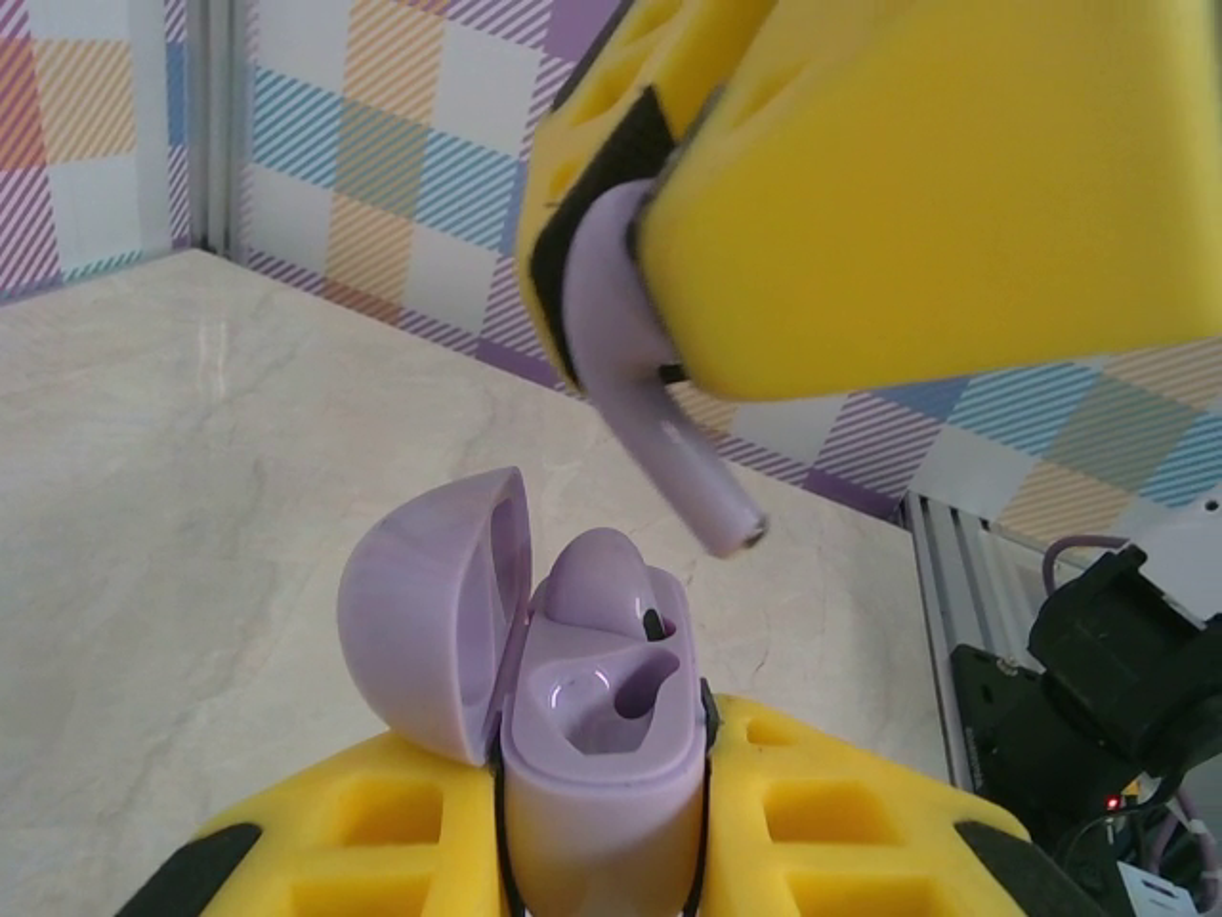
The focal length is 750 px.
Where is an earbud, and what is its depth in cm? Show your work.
Location: (600, 591)
Edge pixels: (552, 569), (651, 589)
Size in the image = √((651 - 552)² + (589 - 569)²) = 101 px
Real size ≈ 1.2 cm
Distance = focal length · real size / size in the image = 750 · 1.2 / 101 = 8.9 cm
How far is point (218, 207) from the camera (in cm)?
73.8
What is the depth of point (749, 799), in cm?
6.7
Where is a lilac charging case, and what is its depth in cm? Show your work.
Location: (461, 658)
Edge pixels: (412, 501), (696, 863)
Size in the image = √((696 - 412)² + (863 - 501)²) = 460 px
Real size ≈ 4.6 cm
Distance = focal length · real size / size in the image = 750 · 4.6 / 460 = 7.5 cm
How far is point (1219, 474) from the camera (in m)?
0.63
